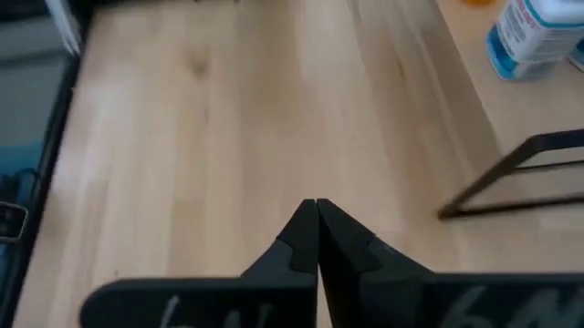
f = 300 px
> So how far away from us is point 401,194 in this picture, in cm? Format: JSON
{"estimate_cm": 35.1}
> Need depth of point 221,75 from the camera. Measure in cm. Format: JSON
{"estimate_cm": 45.7}
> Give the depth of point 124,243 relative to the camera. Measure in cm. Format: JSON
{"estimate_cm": 37.1}
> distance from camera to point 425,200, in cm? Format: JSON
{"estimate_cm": 34.4}
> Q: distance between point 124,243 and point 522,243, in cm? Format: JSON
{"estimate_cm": 46.4}
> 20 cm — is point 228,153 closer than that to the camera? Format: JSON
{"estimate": false}
